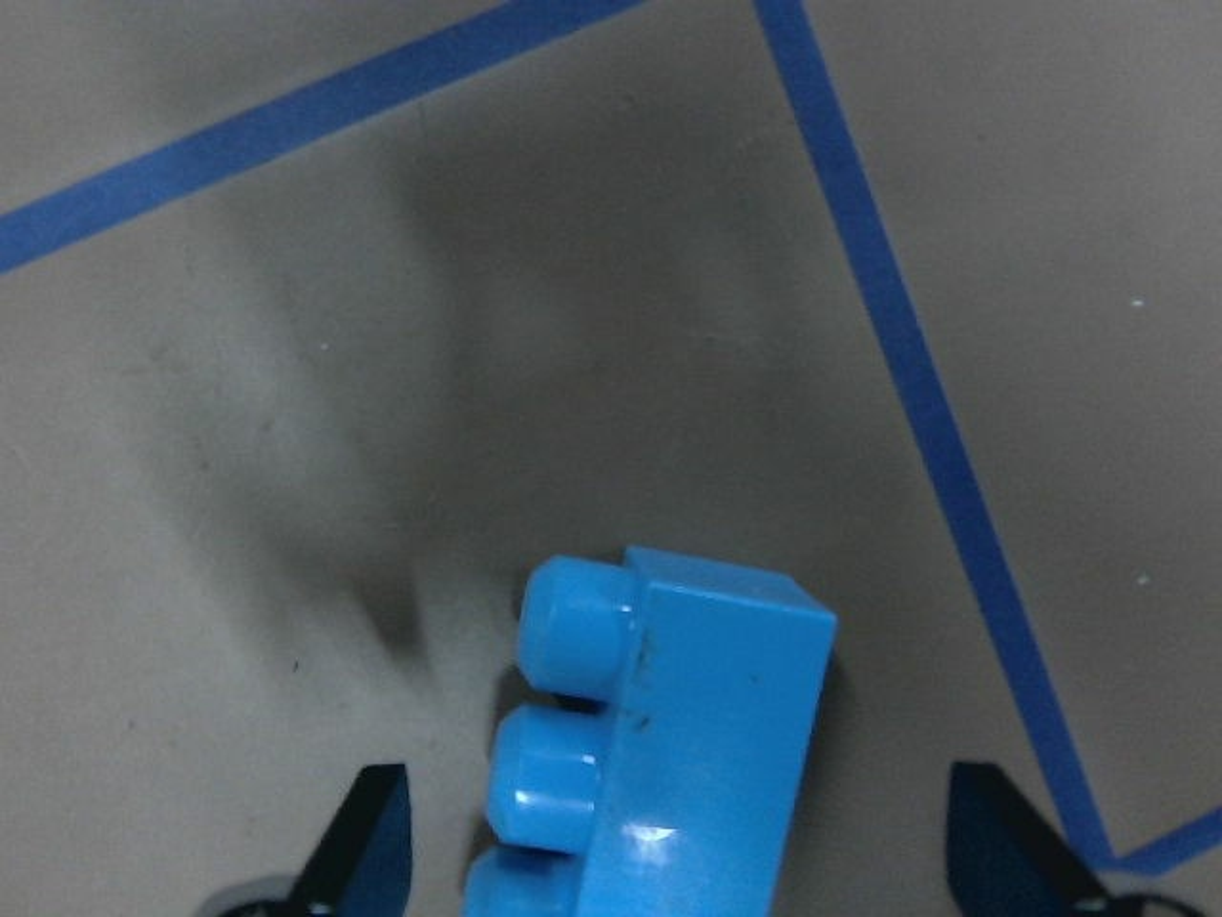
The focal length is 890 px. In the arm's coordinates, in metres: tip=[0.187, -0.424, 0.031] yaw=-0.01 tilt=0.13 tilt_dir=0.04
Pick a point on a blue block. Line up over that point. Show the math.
Blue block: pixel (642, 807)
Going straight down, the gripper lands at: (677, 762)
Offset right in the picture ≈ -0.006 m
Offset up in the picture ≈ -0.008 m
Picture right, in the arm's axes = (cos(yaw), sin(yaw)) = (cos(-0.01), sin(-0.01)) = (1.000, -0.010)
Picture up, in the arm's axes = (-sin(yaw), cos(yaw)) = (0.010, 1.000)
Move = offset right * picture right + offset up * picture up = -0.006 * (1.000, -0.010) + (-0.008) * (0.010, 1.000) = (-0.006, -0.008) m
Goal = tip + move = (0.187, -0.424) + (-0.006, -0.008) = (0.181, -0.432) m
Length of the move = sqrt((-0.006)^2 + (-0.008)^2) = 0.010 m
Lined up before the move (within 0.02 m)? 0.010 < 0.02, so yes
